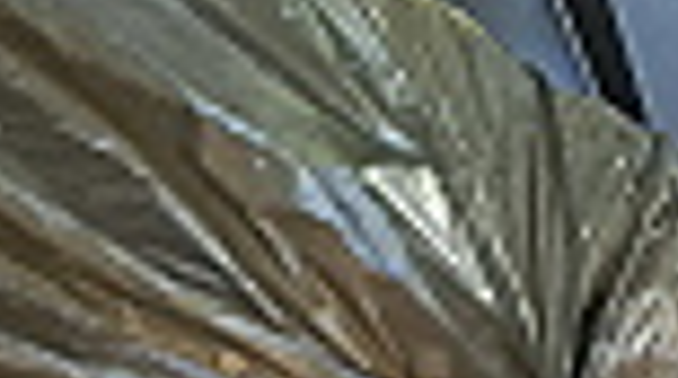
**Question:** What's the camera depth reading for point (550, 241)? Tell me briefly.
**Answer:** The range from the camera to point (550, 241) is 133 mm.

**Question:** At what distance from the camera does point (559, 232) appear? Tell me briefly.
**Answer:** Relative to the camera, point (559, 232) sits at a depth of 135 mm.

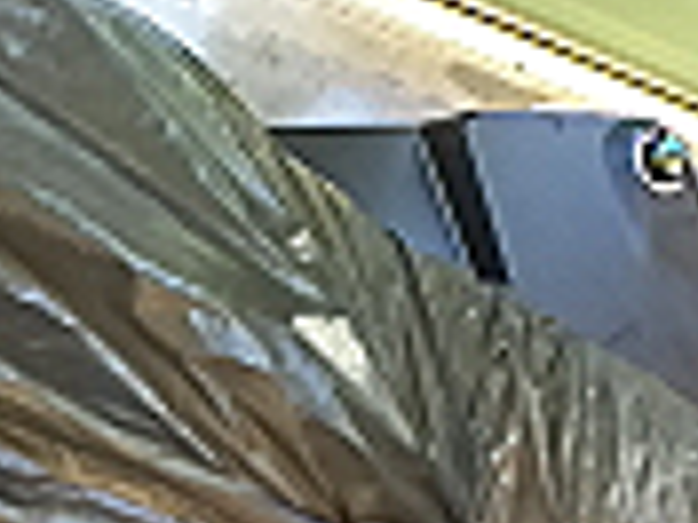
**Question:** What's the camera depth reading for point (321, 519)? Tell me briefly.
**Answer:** The range from the camera to point (321, 519) is 121 mm.

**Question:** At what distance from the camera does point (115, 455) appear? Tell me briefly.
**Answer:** Relative to the camera, point (115, 455) sits at a depth of 115 mm.

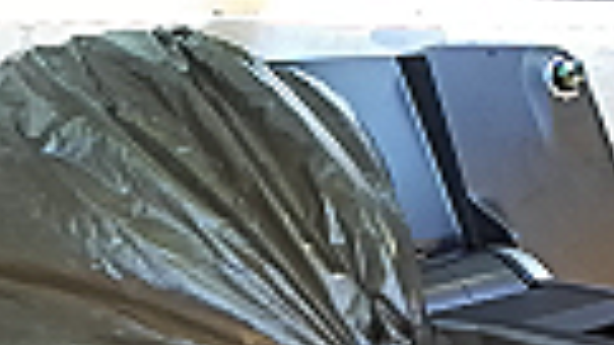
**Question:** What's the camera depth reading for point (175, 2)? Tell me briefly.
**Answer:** The range from the camera to point (175, 2) is 787 mm.

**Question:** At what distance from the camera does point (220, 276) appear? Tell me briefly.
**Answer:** Relative to the camera, point (220, 276) sits at a depth of 132 mm.

